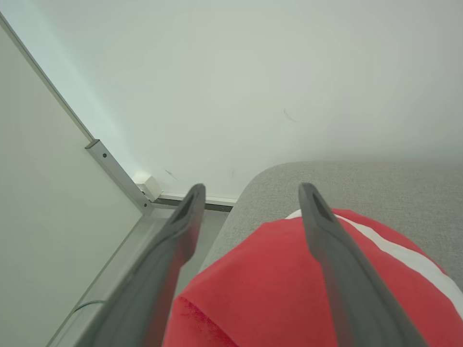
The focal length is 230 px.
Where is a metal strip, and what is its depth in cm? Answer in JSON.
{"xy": [96, 148], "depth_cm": 67.9}
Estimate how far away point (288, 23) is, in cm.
39.6
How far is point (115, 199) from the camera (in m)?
0.759
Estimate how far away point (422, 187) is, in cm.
30.9
